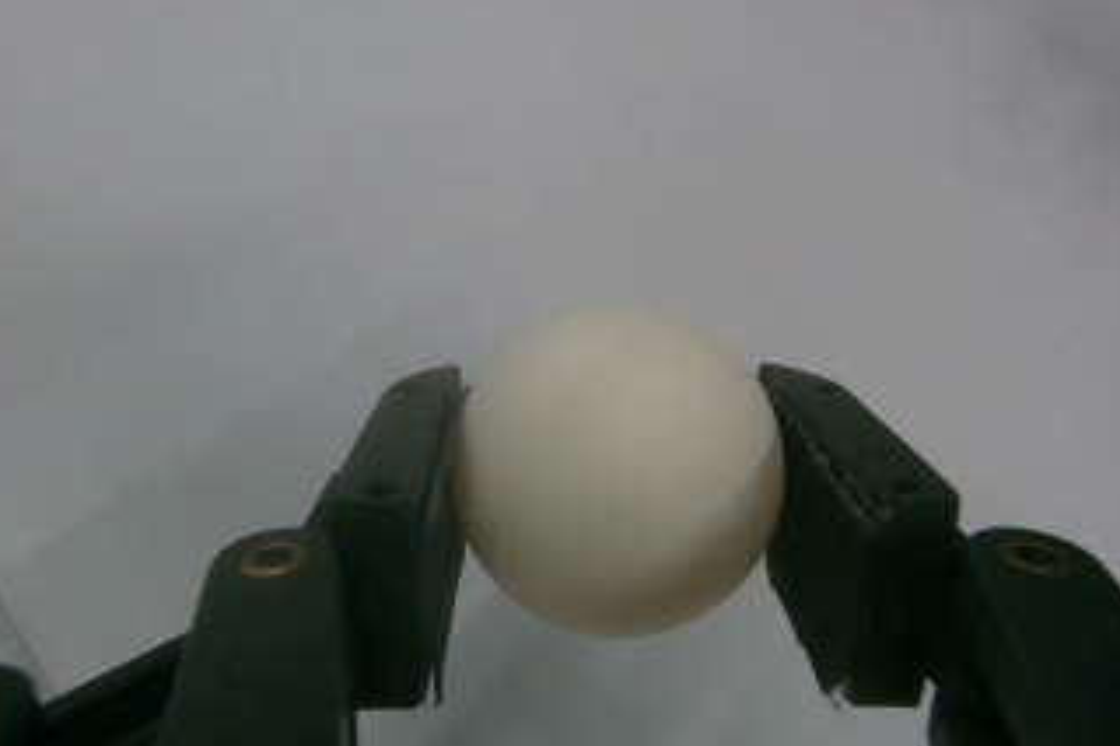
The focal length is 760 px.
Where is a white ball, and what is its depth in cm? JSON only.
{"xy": [621, 443], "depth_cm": 7.1}
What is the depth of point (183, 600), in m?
0.137
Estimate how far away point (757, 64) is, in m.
0.255
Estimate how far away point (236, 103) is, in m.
0.199
